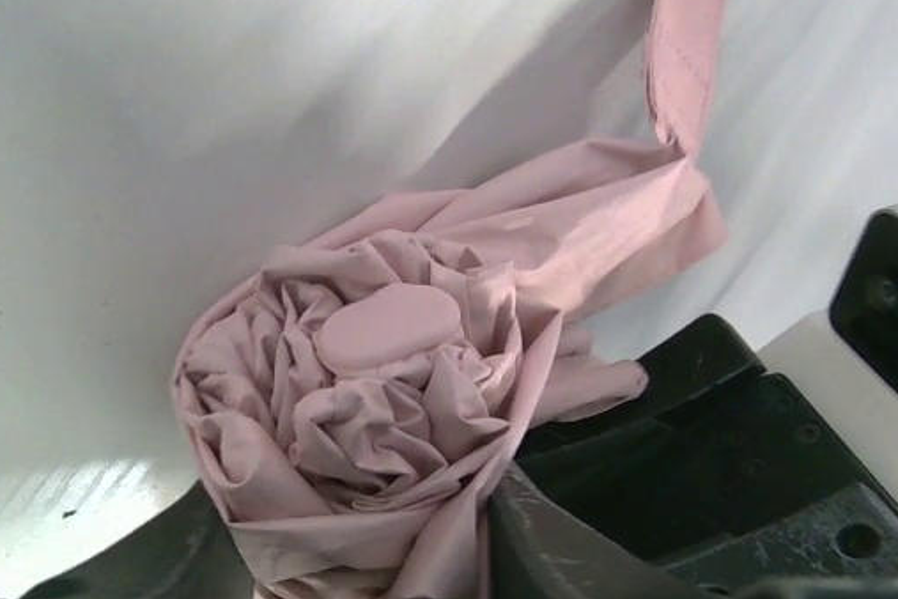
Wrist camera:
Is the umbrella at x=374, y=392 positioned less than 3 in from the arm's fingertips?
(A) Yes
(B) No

(A) Yes

